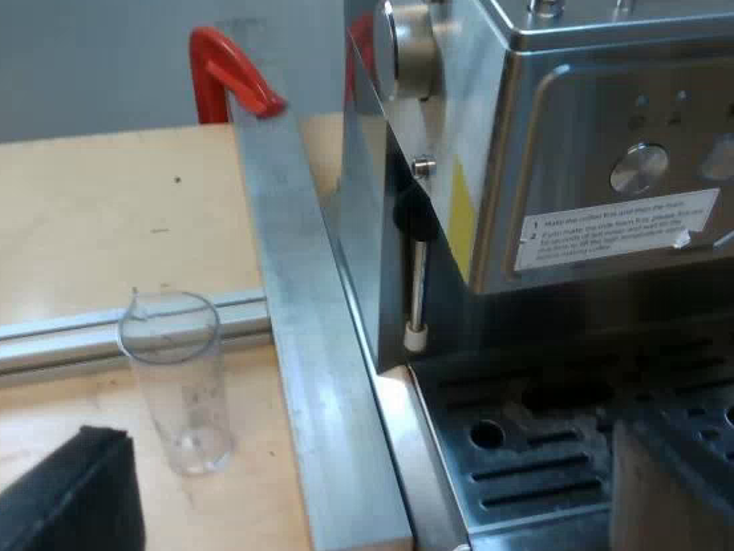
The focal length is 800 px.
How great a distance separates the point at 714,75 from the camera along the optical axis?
0.23m

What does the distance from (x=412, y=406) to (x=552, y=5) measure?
0.924ft

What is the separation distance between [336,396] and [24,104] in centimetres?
51.8

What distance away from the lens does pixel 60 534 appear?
0.288 feet

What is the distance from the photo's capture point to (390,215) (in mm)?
401

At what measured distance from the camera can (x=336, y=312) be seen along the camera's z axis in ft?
1.69

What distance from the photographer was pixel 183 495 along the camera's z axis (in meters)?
0.48

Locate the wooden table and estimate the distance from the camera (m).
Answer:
(59, 215), 0.648 m

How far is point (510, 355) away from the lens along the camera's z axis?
0.48 m

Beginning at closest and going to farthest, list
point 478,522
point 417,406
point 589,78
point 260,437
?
1. point 589,78
2. point 478,522
3. point 417,406
4. point 260,437

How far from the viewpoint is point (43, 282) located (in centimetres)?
59.7

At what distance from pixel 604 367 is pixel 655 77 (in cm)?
27.9

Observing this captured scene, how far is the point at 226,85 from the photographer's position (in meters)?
0.69

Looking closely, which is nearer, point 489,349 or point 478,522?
point 478,522

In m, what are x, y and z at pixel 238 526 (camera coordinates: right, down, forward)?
(-0.074, 0.145, 0.462)

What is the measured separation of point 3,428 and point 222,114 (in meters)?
0.35

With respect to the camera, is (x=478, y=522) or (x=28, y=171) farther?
(x=28, y=171)

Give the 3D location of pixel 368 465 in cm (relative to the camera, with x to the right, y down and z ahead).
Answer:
(0.1, 10.3, 43.4)
